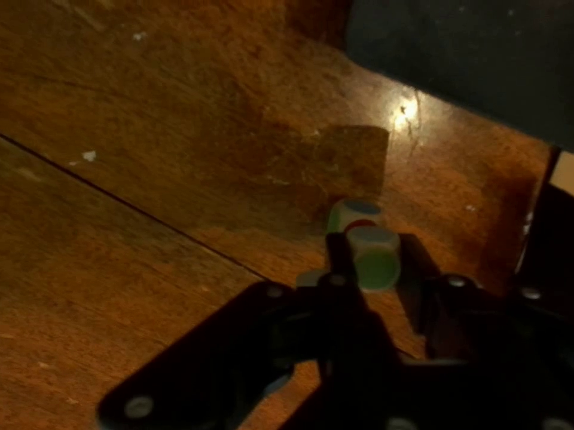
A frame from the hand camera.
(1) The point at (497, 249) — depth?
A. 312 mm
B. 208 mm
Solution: B. 208 mm
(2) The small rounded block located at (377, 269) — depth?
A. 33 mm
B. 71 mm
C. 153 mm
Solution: C. 153 mm
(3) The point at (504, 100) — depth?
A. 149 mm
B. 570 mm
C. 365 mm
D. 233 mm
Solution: A. 149 mm
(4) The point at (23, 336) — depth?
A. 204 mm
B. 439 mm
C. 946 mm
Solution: A. 204 mm
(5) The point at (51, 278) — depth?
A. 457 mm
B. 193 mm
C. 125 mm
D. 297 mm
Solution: B. 193 mm
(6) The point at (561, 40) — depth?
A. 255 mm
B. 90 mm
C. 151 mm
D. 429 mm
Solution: C. 151 mm
